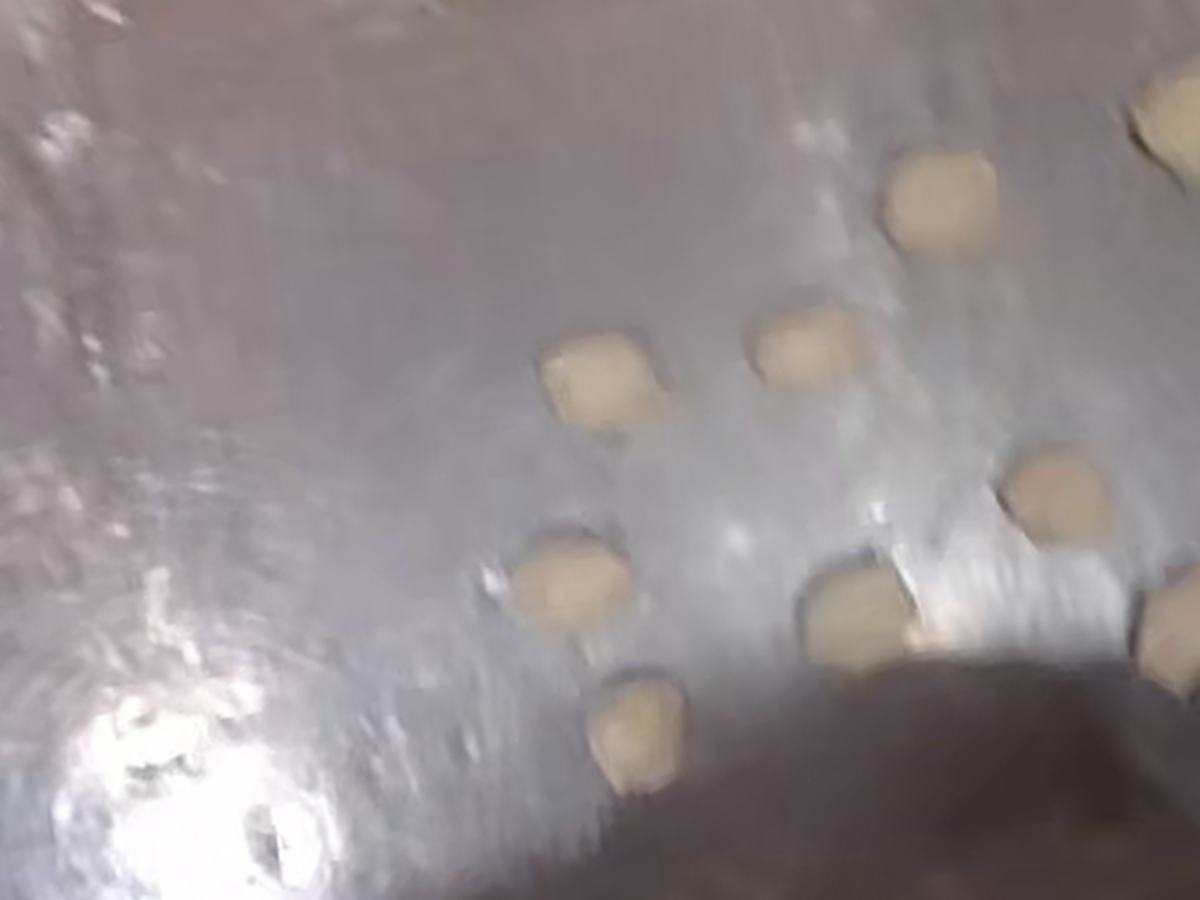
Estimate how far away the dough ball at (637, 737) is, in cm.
51.6
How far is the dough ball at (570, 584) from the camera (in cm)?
49.3
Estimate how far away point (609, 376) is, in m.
0.488
